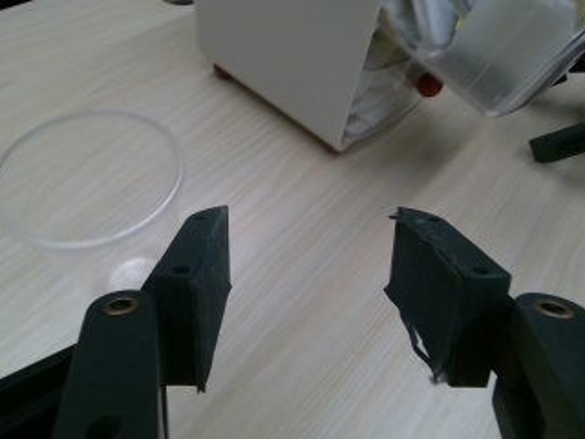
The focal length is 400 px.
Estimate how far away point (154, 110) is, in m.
0.314
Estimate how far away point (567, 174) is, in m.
0.310
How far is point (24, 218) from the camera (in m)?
0.156
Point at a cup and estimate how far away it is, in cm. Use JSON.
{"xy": [86, 178], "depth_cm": 18.1}
